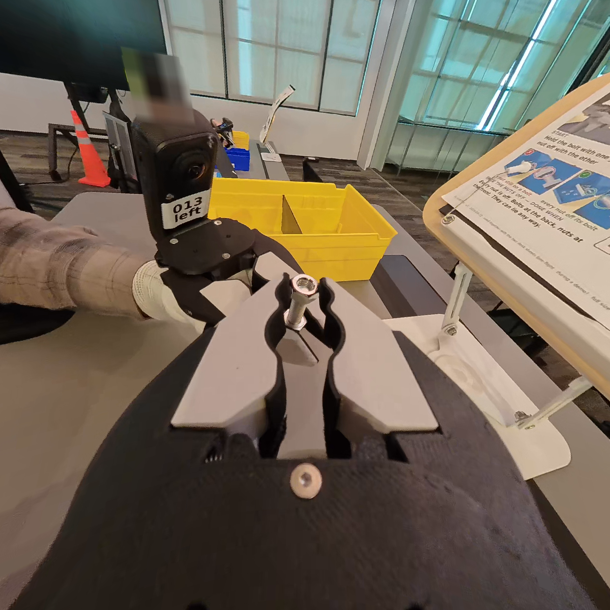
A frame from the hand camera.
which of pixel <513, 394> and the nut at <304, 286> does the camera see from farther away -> pixel <513, 394>
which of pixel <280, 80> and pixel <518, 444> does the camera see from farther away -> pixel <280, 80>
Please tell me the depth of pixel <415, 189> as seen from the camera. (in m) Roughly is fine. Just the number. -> 4.5
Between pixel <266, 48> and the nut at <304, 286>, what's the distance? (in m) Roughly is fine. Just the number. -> 5.3
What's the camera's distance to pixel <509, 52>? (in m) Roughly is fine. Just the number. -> 4.2
